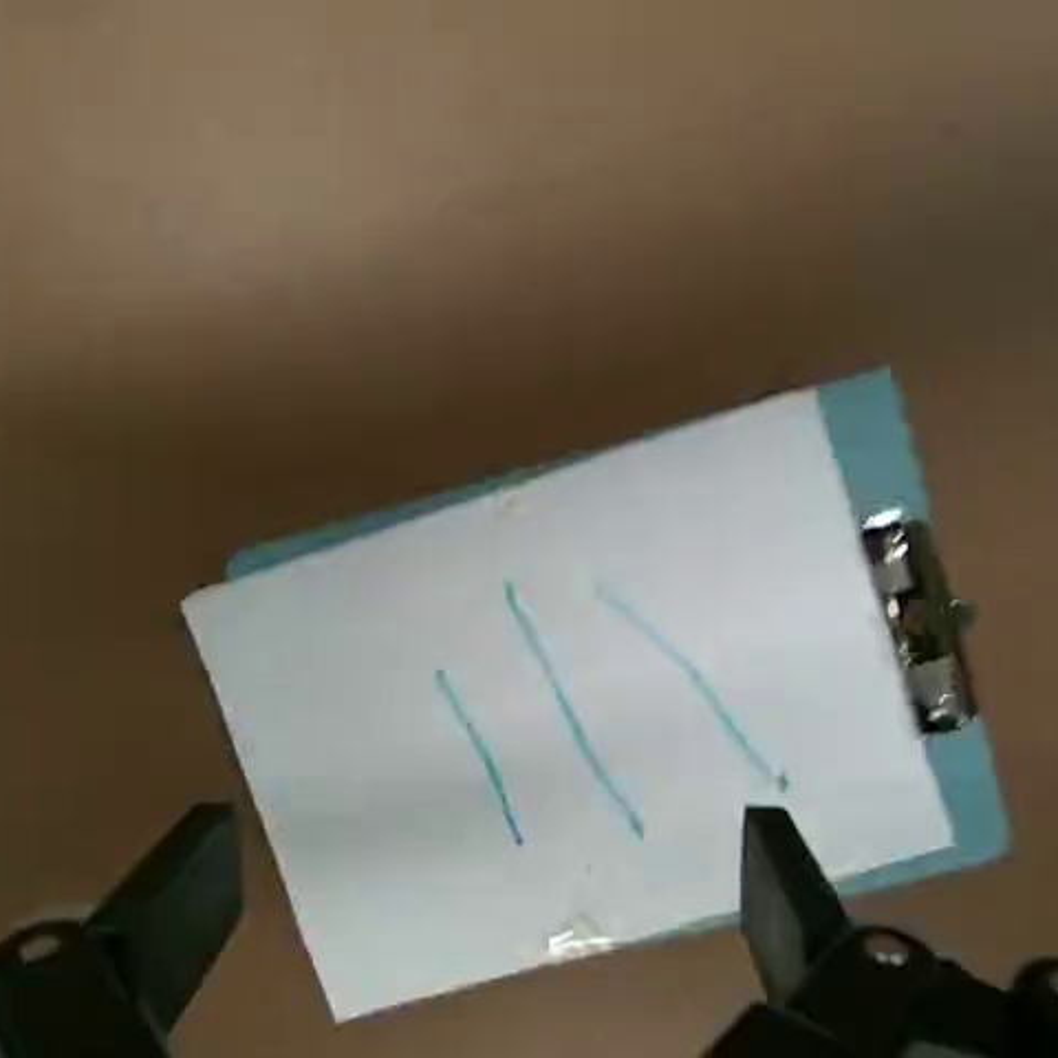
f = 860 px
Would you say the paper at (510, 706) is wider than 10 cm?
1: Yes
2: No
1
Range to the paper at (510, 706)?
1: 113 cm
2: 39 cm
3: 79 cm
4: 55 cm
2
